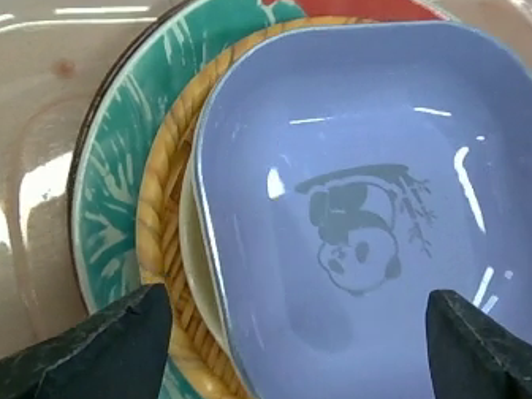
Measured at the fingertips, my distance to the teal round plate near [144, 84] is 5 inches.
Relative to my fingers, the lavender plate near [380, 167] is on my right.
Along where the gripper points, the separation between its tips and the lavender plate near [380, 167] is 4 inches.
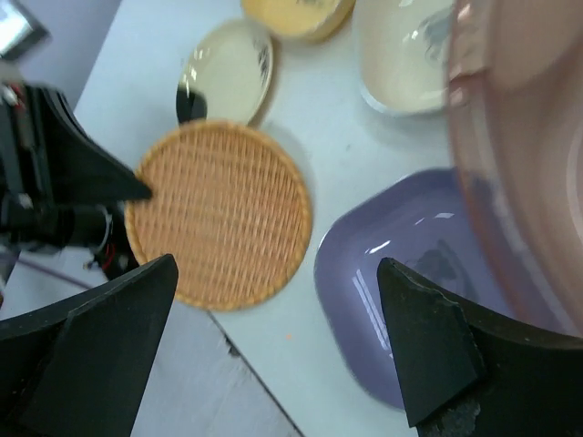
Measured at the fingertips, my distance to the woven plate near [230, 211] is 8 inches.
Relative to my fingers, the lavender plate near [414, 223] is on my right.
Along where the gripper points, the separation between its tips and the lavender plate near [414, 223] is 4 inches.
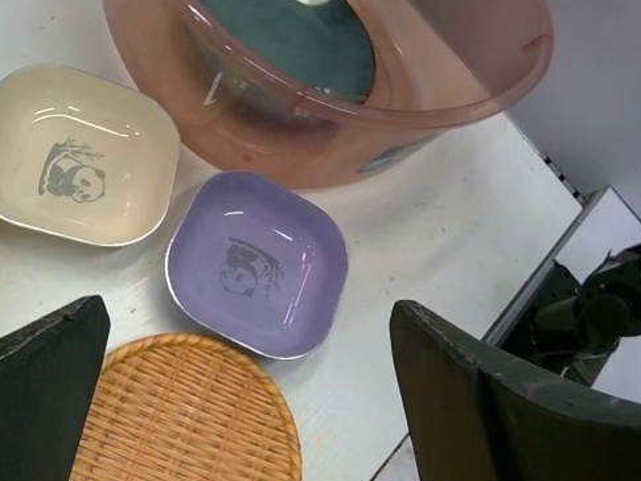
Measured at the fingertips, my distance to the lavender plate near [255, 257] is 12 inches.
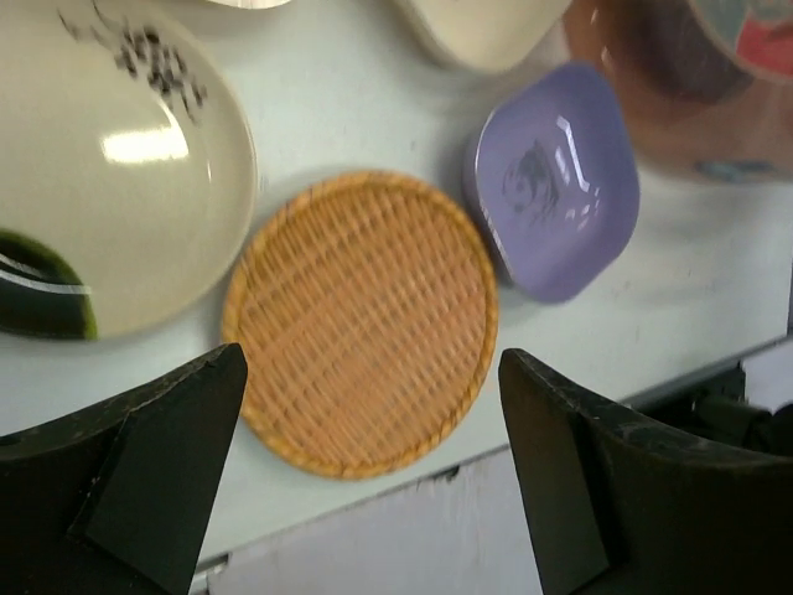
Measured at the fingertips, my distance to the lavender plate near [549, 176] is 11 inches.
